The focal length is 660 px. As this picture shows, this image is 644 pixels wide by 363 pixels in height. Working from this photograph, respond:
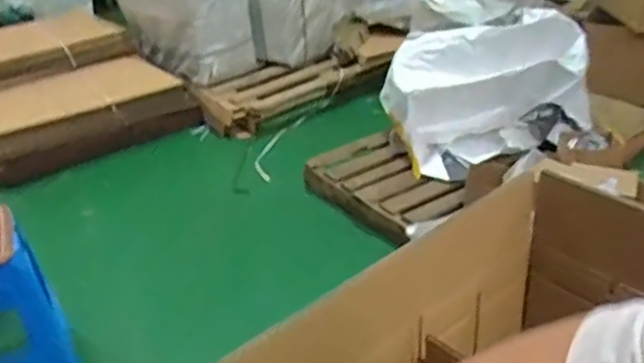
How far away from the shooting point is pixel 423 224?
2.04 m

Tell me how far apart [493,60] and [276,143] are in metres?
0.92

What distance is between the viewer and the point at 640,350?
0.886 ft

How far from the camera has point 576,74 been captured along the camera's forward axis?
7.611 ft

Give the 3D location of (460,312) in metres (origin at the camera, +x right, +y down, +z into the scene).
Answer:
(0.130, 0.123, 0.616)

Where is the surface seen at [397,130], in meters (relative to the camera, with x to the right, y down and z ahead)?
(0.279, -0.190, 2.446)

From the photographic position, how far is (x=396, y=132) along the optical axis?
2.44 m

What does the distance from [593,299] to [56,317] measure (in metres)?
1.44

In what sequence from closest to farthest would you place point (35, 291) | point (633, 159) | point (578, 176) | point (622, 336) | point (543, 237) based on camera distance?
point (622, 336)
point (543, 237)
point (35, 291)
point (578, 176)
point (633, 159)

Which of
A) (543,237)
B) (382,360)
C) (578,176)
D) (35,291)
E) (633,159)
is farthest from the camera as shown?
(633,159)

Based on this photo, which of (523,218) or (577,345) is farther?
(523,218)

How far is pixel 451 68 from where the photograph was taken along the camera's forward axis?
8.168 ft

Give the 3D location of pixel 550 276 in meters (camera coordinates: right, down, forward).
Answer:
(0.233, 0.097, 0.666)

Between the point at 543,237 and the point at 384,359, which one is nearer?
the point at 384,359

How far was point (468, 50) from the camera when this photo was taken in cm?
244.7

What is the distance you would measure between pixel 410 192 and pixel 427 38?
0.63 metres

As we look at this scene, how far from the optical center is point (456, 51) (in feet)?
7.97

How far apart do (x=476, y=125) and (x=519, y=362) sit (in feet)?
7.16

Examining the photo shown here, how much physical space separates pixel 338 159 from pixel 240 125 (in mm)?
687

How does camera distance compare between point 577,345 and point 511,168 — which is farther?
point 511,168

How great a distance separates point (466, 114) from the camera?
2.36 meters

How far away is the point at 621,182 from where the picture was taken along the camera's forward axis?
1817mm

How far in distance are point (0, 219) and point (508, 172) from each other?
158.3 centimetres
